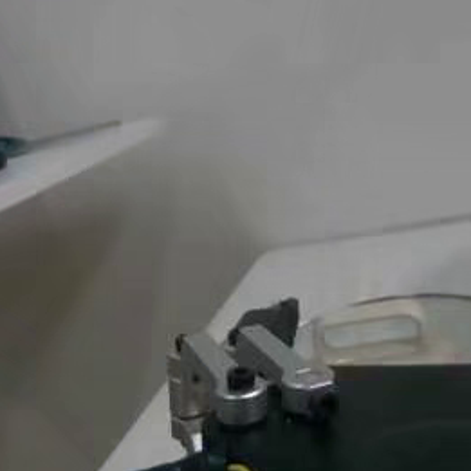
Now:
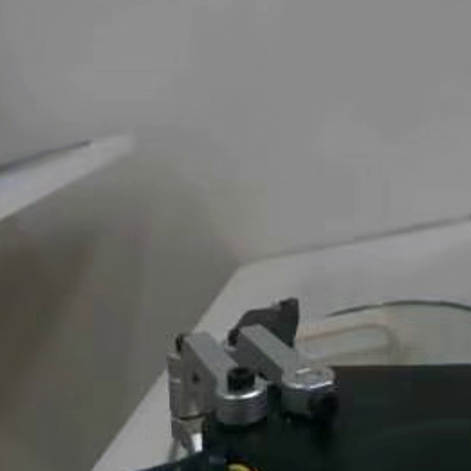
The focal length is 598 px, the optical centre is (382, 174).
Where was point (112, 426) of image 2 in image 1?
[131, 405]
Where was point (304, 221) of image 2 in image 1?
[328, 209]
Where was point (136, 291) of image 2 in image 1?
[159, 272]
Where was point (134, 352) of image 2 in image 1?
[155, 333]
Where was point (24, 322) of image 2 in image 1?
[49, 298]
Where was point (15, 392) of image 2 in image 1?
[38, 367]
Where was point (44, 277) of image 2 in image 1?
[70, 254]
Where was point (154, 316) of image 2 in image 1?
[176, 298]
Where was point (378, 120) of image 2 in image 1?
[407, 110]
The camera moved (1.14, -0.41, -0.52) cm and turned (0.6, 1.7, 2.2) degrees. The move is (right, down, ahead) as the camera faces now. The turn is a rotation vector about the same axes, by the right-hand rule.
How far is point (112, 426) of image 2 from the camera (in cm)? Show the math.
Match in image 1: (131, 405)
Lens distortion: small
With the camera's turn undone = (131, 405) rotated by (-0.6, -1.7, -2.2) degrees = (118, 425)
Parallax in x = 118 - 112 = 6 px, too small to triangulate
Depth by eye ≈ 92.4 cm
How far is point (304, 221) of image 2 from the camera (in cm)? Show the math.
Match in image 1: (328, 209)
Lens distortion: small
With the camera's turn undone = (328, 209) rotated by (-0.6, -1.7, -2.2) degrees = (312, 218)
Parallax in x = 312 - 304 = 8 px, too small to triangulate
Depth by eye ≈ 80.7 cm
